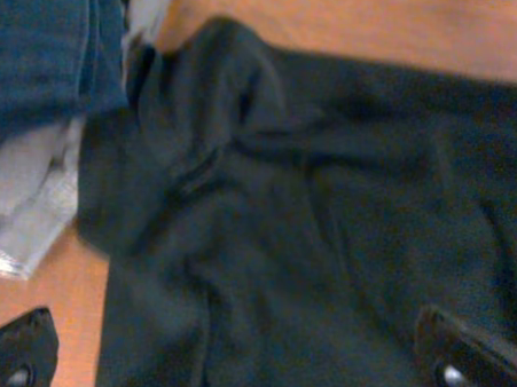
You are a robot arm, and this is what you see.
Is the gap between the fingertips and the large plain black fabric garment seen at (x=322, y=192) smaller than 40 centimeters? Yes.
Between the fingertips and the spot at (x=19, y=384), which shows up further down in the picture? The spot at (x=19, y=384).
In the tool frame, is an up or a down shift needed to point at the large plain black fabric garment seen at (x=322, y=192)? Down.
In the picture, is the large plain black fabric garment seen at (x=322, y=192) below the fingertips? No.
